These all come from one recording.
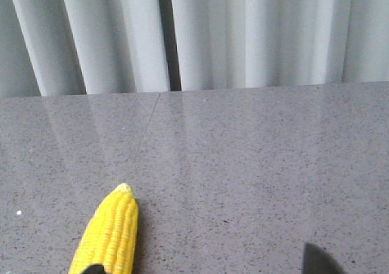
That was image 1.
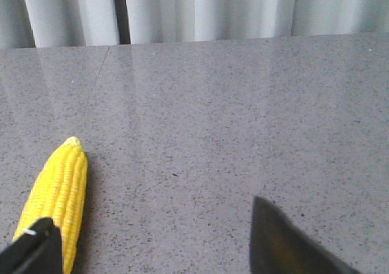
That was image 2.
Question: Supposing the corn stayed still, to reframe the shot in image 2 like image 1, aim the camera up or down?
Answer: up

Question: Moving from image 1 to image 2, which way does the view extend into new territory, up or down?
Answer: down

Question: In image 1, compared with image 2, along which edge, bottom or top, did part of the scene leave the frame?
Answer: bottom

